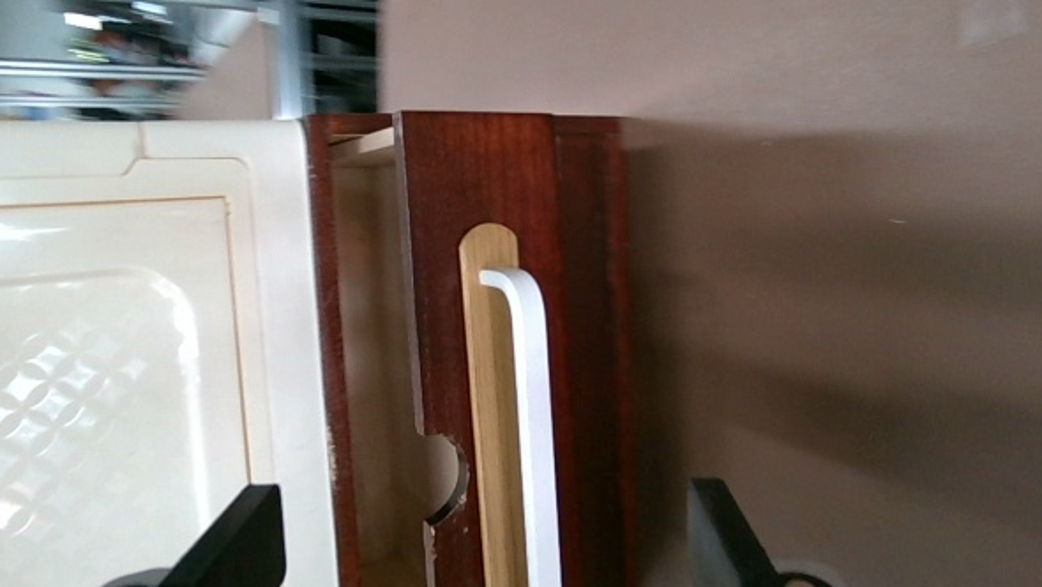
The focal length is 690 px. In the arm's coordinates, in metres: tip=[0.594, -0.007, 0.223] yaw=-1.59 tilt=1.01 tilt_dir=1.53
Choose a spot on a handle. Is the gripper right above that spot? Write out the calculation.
Handle: pixel (530, 460)
Where the gripper would land: (951, 317)
Error right in the image ≈ -0.092 m
Error up in the image ≈ -0.060 m
Image right, in the arm's axes = (cos(yaw), sin(yaw)) = (cos(-1.59), sin(-1.59)) = (-0.019, -1.000)
Image up, in the arm's axes = (-sin(yaw), cos(yaw)) = (1.000, -0.019)
Move = error right × image right + error up × image up = -0.092 × (-0.019, -1.000) + (-0.060) × (1.000, -0.019) = (-0.058, 0.093) m
Goal = tip + move = (0.594, -0.007) + (-0.058, 0.093) = (0.536, 0.086) m
Length of the move = √((-0.058)² + 0.093²) = 0.110 m
Lined up (within 0.02 m)? 0.110 ≥ 0.02, so no
